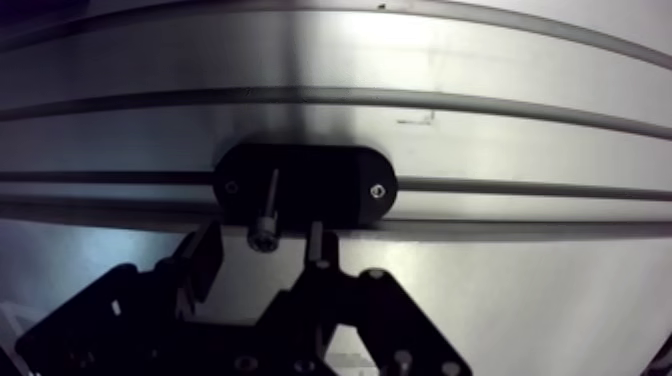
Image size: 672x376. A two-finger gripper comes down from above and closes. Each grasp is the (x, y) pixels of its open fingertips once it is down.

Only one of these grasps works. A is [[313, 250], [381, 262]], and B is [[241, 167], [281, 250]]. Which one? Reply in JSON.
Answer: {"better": "B", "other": "misses"}

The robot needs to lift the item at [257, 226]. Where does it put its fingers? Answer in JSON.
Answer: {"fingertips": [[238, 196], [304, 218]]}

